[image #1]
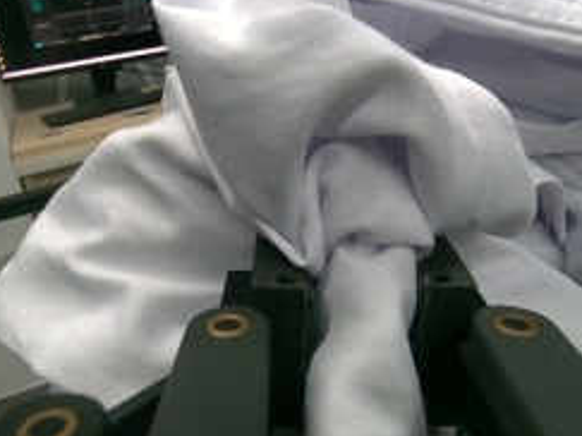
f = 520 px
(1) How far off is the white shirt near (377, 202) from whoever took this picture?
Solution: around 87 millimetres
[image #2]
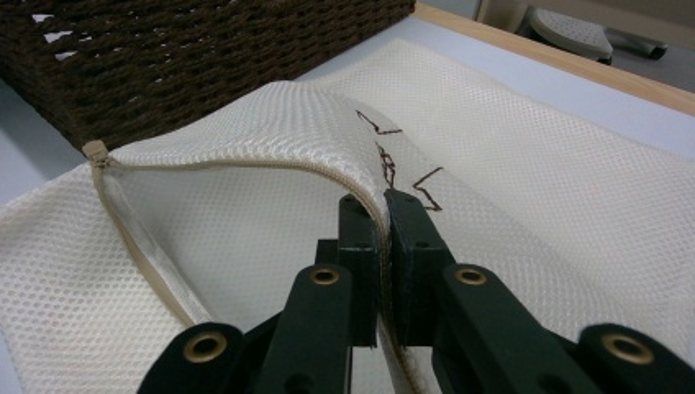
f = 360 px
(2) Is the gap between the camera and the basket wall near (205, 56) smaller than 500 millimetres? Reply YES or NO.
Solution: YES
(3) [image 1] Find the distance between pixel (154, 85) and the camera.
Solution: around 1677 millimetres
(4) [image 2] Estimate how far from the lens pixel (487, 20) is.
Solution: around 1382 millimetres
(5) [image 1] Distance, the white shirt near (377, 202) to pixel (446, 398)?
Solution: around 33 millimetres
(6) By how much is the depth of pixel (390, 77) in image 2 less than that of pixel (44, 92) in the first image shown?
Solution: 1269 millimetres
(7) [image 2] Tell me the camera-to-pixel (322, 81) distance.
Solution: around 317 millimetres
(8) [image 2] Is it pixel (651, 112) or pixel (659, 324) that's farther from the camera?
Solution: pixel (651, 112)
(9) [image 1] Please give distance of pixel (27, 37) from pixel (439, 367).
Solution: around 1599 millimetres
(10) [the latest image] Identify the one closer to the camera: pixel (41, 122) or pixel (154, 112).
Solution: pixel (154, 112)
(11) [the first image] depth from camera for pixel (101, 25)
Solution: around 1490 millimetres
